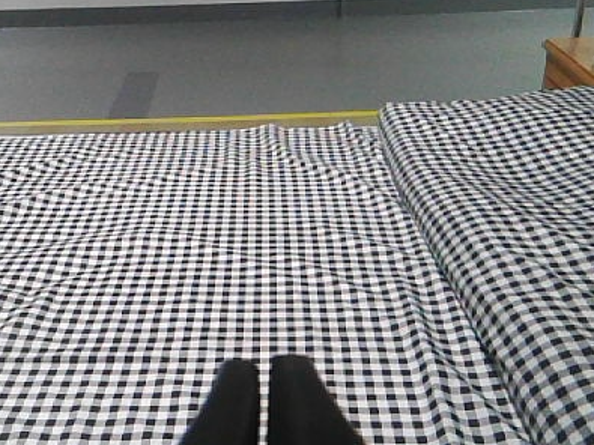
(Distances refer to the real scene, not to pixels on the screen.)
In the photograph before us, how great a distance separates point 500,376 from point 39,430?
0.48 m

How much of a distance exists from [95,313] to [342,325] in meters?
0.31

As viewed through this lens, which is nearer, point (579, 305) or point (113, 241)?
point (579, 305)

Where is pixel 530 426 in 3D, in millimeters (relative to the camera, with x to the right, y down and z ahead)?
(219, 193, 721)

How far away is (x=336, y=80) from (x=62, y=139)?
2142 mm

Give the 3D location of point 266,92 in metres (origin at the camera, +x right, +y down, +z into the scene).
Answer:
(-0.136, -0.585, 3.353)

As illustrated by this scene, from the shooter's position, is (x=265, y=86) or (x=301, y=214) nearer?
(x=301, y=214)

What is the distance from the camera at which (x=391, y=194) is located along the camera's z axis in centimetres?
122.0

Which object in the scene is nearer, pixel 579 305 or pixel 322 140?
pixel 579 305

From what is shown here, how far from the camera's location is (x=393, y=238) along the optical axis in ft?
3.59

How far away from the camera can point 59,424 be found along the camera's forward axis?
0.75 metres

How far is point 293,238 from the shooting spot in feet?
3.61

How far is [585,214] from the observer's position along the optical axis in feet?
3.32

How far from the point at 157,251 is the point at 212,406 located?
3.256 feet

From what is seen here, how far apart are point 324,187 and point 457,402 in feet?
1.81

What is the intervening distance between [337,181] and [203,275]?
1.185 feet

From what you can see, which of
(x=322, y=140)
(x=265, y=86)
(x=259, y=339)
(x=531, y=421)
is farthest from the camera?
(x=265, y=86)

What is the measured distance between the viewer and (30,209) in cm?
119.6

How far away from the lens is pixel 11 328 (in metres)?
0.90

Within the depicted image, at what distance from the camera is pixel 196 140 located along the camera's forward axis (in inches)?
58.60

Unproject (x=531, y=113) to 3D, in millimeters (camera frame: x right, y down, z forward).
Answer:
(410, -191, 1336)

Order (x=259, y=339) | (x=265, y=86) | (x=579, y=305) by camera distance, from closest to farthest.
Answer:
(x=579, y=305)
(x=259, y=339)
(x=265, y=86)

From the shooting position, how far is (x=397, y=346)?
34.16 inches
